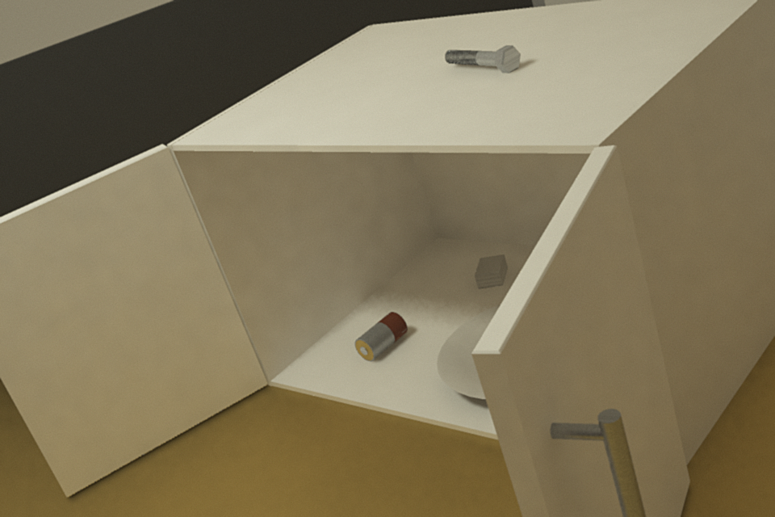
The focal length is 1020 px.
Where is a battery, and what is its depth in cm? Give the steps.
Pixel: (381, 336)
Endpoints: (359, 354), (402, 318)
Size in pixels = sqrt((402 - 359)^2 + (354 - 318)^2) = 56 px
Actual size ≈ 5.6 cm
Depth = focal length * actual size / size in pixels = 1020 * 5.6 / 56 = 102.0 cm
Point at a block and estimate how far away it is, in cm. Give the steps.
Pixel: (491, 271)
Endpoints: (475, 273), (506, 269)
Size in pixels = sqrt((506 - 475)^2 + (273 - 269)^2) = 31 px
Actual size ≈ 3.3 cm
Depth = focal length * actual size / size in pixels = 1020 * 3.3 / 31 = 108.6 cm
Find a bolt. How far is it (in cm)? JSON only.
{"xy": [497, 59], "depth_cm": 79.0}
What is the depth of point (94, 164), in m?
1.47
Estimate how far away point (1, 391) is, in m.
1.19
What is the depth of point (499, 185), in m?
1.09
